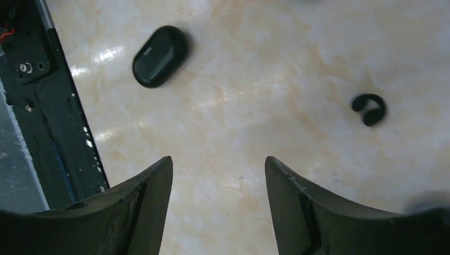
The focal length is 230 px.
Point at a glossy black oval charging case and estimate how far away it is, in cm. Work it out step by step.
Pixel: (161, 56)
Opposite edges: (139, 82), (182, 31)
Apparent span = √((182 - 139)² + (82 - 31)²) = 67 px
Real span ≈ 6.5 cm
Depth = focal length · real span / apparent span = 230 · 6.5 / 67 = 22.3 cm
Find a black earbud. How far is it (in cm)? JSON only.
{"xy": [374, 115], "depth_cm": 17.8}
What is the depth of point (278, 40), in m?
0.198
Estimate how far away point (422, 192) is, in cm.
18.6
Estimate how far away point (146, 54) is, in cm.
21.6
